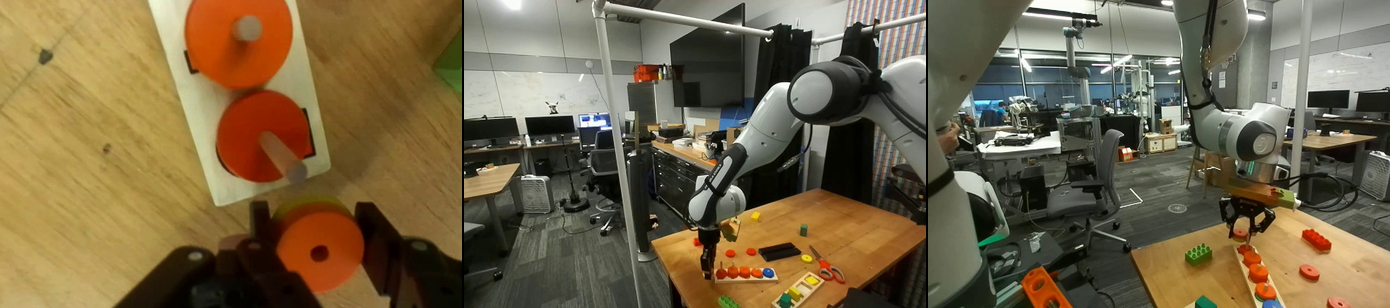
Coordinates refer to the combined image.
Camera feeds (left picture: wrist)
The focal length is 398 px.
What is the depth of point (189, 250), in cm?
12.0
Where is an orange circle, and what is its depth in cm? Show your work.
Position in the image: (326, 271)
Edge pixels: (295, 202), (343, 283)
Apparent size = √((343 − 295)² + (283 − 202)²) = 94 px
Physical size ≈ 3.8 cm
Distance = focal length × physical size ÷ apparent size = 398 × 3.8 ÷ 94 = 16.1 cm
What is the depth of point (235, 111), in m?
0.15
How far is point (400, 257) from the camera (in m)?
0.12
